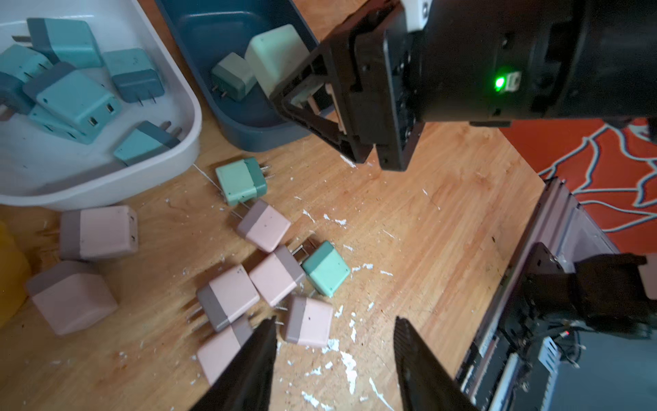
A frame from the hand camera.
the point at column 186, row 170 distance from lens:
0.263 m
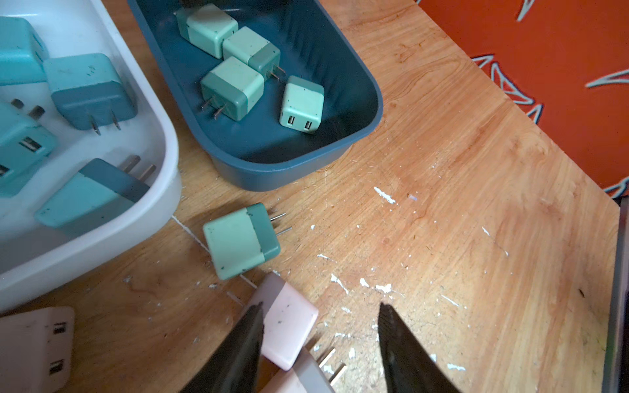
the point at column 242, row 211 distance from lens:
0.166 m
